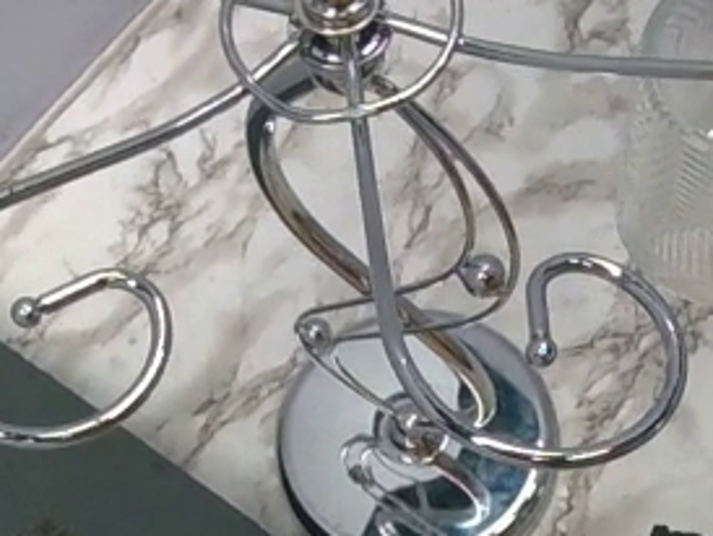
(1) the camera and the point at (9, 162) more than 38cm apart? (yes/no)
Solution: yes
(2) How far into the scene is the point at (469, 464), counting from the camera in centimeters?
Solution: Depth: 50.1cm.
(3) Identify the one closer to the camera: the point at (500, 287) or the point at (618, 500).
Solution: Pretty sure it's the point at (500, 287).
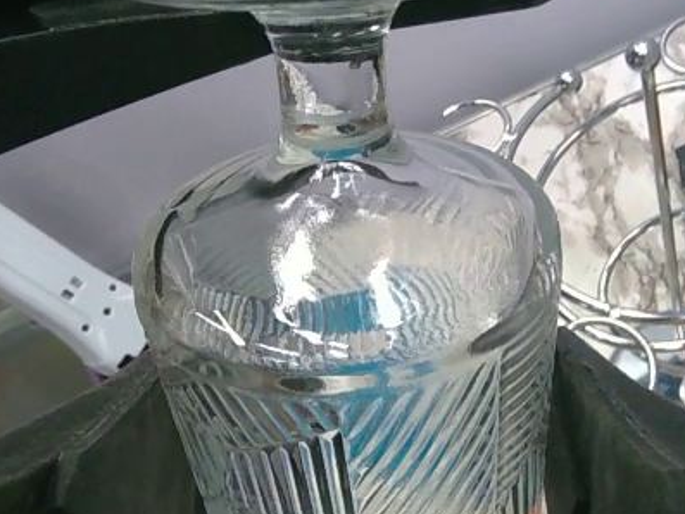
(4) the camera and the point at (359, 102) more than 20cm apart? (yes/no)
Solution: no
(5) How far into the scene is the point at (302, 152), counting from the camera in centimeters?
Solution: Depth: 9.9cm.
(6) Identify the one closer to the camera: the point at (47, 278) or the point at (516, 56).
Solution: Pretty sure it's the point at (47, 278).
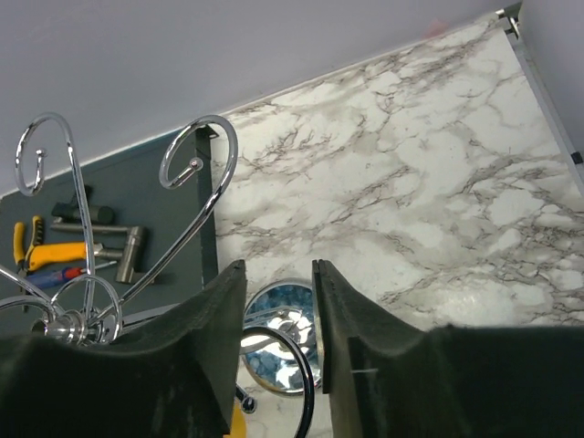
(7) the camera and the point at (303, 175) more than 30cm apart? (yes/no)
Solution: yes
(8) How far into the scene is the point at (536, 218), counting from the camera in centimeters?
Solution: Depth: 40.8cm.
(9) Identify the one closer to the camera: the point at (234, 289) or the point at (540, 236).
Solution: Pretty sure it's the point at (234, 289).
